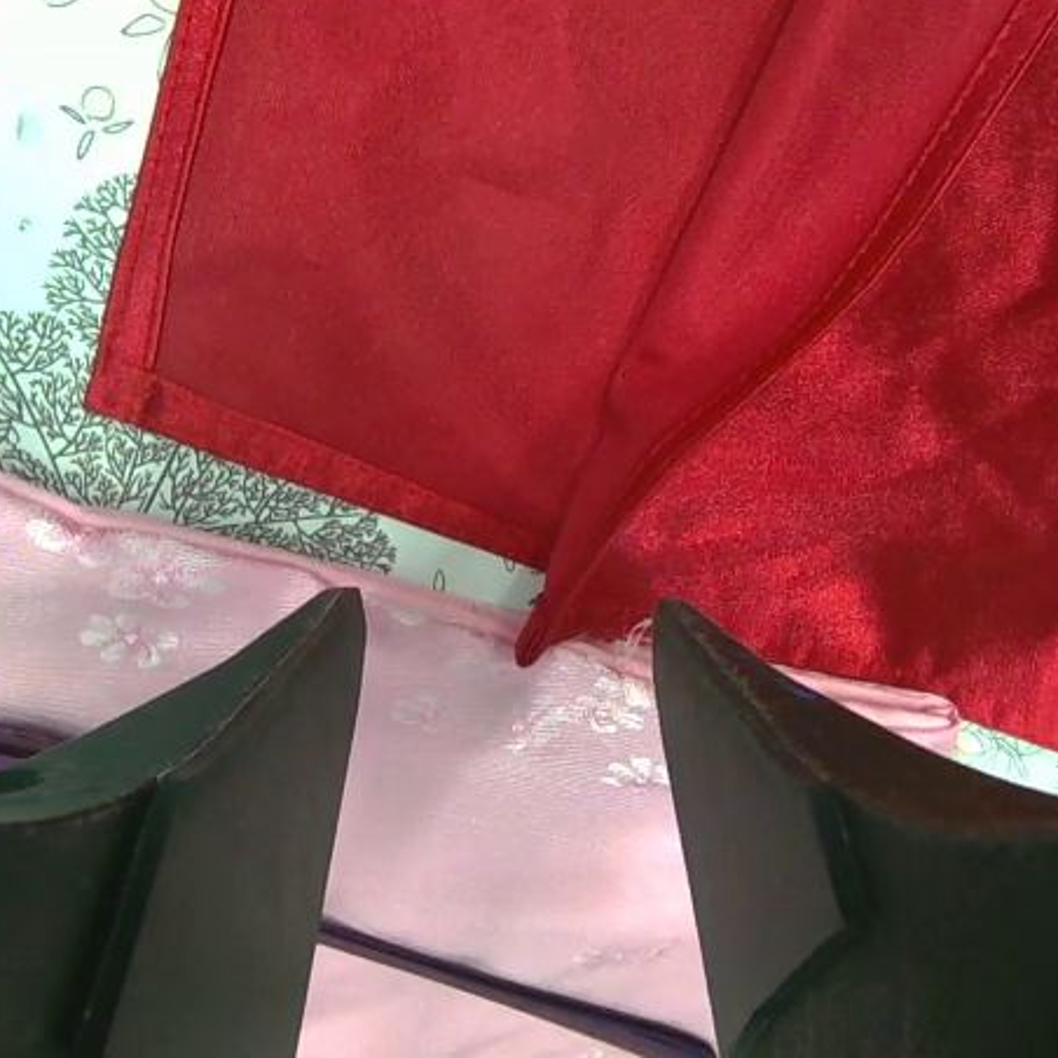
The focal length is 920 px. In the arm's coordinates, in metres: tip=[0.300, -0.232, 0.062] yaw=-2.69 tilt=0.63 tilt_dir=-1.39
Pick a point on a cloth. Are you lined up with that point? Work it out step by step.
Cloth: at (850, 338)
Where the gripper would land if it went straight down: (469, 538)
Error right in the picture: about 0.080 m
Error up in the picture: about 0.040 m
Picture right, in the arm's axes = (cos(yaw), sin(yaw)) = (cos(-2.69), sin(-2.69)) = (-0.900, -0.436)
Picture up, in the arm's axes = (-sin(yaw), cos(yaw)) = (0.436, -0.900)
Move = error right * picture right + error up * picture up = 0.080 * (-0.900, -0.436) + 0.040 * (0.436, -0.900) = (-0.055, -0.071) m
Target = tip + move = (0.300, -0.232) + (-0.055, -0.071) = (0.245, -0.303) m
Distance to move = sqrt((-0.055)^2 + (-0.071)^2) = 0.090 m
Lined up (within 0.02 m)? 0.090 >= 0.02, so no
